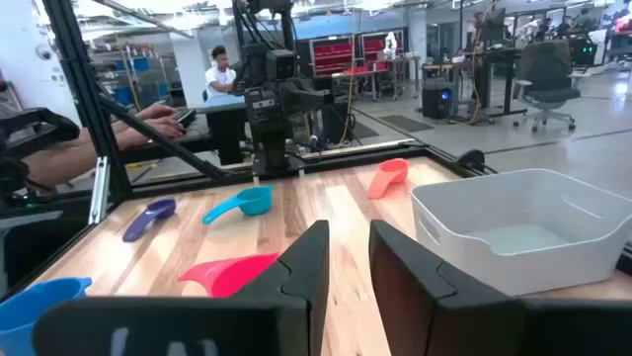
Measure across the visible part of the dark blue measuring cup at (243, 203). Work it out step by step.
Actual span ≈ 10.4 cm
Edge pixels: (212, 209), (270, 198)
Span in pixels = sqrt((270 - 212)^2 + (209 - 198)^2) = 59 px
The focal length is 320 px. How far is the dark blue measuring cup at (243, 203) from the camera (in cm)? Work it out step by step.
Distance = focal length * actual span / span in pixels = 320 * 10.4 / 59 = 56.4 cm
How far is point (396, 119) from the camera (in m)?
4.86
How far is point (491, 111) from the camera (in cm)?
431.9
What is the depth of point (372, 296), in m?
0.35
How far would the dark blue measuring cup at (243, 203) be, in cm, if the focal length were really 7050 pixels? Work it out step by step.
Distance = focal length * actual span / span in pixels = 7050 * 10.4 / 59 = 1242.7 cm
